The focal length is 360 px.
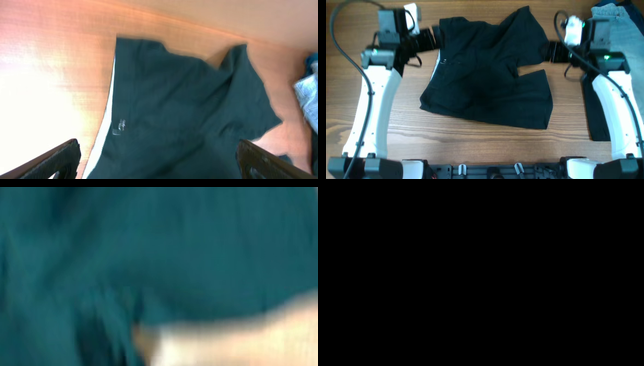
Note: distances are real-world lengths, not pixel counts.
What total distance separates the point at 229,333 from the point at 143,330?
78 millimetres

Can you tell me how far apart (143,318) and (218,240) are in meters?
0.101

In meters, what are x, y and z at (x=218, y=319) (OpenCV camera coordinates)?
(0.052, 0.038, 0.317)

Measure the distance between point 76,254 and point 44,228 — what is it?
5.3 cm

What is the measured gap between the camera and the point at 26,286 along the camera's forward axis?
37.7cm

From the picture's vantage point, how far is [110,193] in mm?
374

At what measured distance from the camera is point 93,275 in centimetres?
35.8

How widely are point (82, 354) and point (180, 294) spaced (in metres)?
0.113

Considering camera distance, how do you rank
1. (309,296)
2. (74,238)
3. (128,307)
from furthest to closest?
1. (74,238)
2. (128,307)
3. (309,296)

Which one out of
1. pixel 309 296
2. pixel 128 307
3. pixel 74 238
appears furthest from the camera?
pixel 74 238

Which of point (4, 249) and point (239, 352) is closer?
point (239, 352)

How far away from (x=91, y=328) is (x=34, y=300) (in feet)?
0.244

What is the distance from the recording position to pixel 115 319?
342 millimetres

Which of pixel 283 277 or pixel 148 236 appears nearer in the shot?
pixel 283 277

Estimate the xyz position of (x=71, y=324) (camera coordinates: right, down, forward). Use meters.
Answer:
(-0.088, 0.049, 0.353)

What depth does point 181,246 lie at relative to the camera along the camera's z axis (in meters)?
0.338

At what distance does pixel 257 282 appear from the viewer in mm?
313

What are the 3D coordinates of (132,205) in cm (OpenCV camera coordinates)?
(-2.7, -7.3, 36.3)

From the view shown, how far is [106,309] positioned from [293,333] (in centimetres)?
17.0

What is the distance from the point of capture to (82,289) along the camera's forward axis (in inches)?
14.11

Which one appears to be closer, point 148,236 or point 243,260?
point 243,260

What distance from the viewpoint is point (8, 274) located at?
38.6cm

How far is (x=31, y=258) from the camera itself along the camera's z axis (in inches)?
15.09
